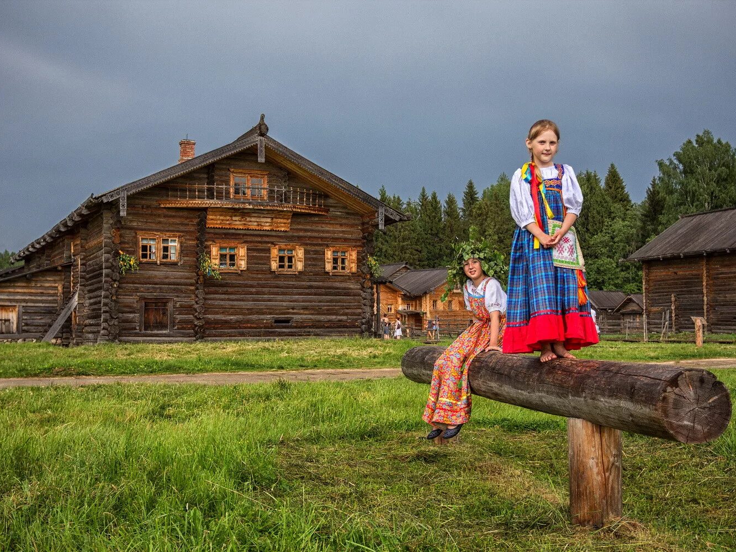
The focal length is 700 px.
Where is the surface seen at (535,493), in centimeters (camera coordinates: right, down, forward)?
(108, 141, 448)

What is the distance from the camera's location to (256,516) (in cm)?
379

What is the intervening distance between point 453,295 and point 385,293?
610cm

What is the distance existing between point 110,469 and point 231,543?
1721 millimetres

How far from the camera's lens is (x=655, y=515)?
164 inches

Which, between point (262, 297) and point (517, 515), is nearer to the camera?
point (517, 515)

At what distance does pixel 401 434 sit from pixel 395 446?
63 centimetres

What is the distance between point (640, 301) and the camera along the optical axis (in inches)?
2007

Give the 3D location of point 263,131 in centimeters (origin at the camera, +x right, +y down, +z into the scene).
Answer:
(-350, -484, 2332)

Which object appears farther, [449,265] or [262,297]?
[262,297]

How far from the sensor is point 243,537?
3.44 meters

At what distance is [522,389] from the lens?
4713 millimetres

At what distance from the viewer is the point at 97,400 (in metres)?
8.35

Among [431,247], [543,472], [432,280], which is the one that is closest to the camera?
[543,472]

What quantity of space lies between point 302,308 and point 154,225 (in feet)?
18.9

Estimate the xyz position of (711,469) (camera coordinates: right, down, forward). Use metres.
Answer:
(2.60, 1.46, 5.21)

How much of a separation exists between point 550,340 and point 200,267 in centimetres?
2007

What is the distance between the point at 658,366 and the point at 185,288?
830 inches

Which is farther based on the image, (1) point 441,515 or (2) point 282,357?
(2) point 282,357

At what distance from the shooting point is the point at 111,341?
2218 cm

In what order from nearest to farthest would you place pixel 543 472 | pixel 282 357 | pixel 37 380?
pixel 543 472 < pixel 37 380 < pixel 282 357

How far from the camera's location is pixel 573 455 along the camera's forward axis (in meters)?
4.12

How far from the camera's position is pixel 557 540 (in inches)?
142
